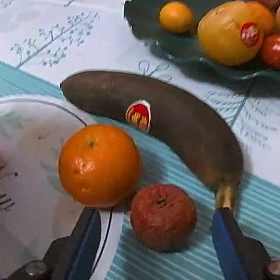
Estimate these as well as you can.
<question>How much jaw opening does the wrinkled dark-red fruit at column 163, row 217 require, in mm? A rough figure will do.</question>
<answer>Around 32 mm.</answer>
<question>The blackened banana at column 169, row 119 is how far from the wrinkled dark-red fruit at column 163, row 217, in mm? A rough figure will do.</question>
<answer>Around 62 mm.</answer>
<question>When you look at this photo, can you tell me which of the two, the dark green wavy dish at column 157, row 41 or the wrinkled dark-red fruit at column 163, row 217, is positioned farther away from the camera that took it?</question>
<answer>The dark green wavy dish.</answer>
